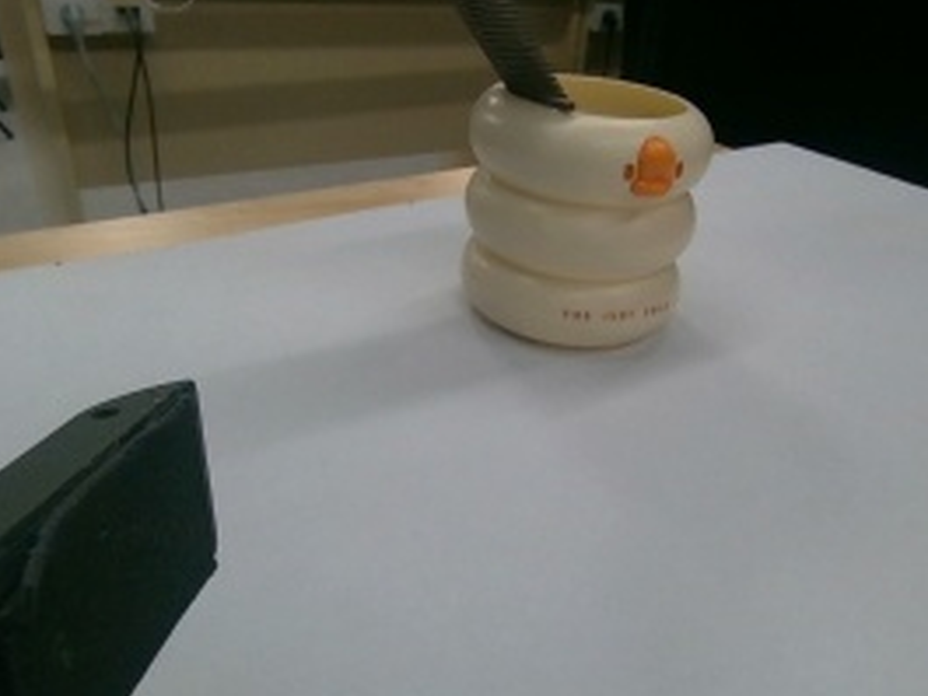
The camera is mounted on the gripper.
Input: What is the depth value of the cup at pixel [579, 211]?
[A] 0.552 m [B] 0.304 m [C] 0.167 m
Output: B
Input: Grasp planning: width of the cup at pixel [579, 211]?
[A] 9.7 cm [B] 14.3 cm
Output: A
